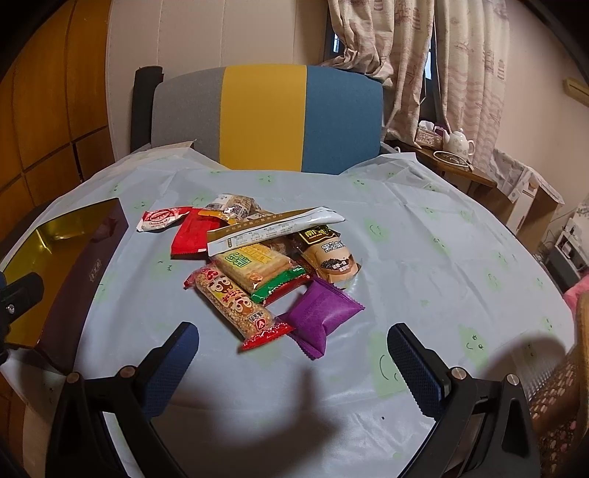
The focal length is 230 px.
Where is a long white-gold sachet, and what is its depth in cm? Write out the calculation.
Location: (271, 228)
Opposite edges: (207, 244), (333, 211)
Apparent size = √((333 - 207)² + (244 - 211)²) = 130 px
Real size ≈ 16.4 cm
Depth = focal length × real size / apparent size = 230 × 16.4 / 130 = 29.0 cm
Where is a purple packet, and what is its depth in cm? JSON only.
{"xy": [321, 315], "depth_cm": 19.2}
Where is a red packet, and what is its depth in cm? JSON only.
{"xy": [194, 232], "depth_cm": 26.8}
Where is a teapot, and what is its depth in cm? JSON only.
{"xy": [459, 142], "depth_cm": 82.4}
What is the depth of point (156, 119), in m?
0.81
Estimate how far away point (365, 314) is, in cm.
22.2
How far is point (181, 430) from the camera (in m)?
0.12
